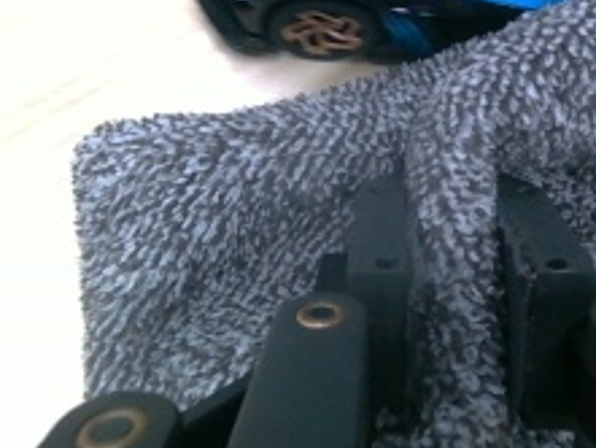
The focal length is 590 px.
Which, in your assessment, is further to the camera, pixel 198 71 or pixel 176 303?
pixel 198 71

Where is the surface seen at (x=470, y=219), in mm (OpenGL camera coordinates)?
(22, 0, -73)

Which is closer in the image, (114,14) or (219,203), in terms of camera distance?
(219,203)

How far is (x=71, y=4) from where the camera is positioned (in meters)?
0.135

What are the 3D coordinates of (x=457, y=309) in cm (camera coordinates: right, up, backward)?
(1.9, -1.0, -7.0)

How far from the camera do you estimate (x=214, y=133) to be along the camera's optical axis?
0.093 m

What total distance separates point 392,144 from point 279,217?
21mm

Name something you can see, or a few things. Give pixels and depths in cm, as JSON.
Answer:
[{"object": "grey terry cloth", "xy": [573, 117], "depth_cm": 7.6}]

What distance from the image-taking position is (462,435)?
0.065 m

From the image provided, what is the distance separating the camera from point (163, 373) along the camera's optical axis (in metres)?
0.085

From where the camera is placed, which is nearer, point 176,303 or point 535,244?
point 535,244

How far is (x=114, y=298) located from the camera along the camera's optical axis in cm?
8.8

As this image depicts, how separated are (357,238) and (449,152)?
1.7 cm

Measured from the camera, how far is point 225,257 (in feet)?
0.294

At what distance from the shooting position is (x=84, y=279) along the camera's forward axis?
0.092m

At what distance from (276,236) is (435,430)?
0.124ft

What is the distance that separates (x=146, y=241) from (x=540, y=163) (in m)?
0.058

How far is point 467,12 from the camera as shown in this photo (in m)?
0.113
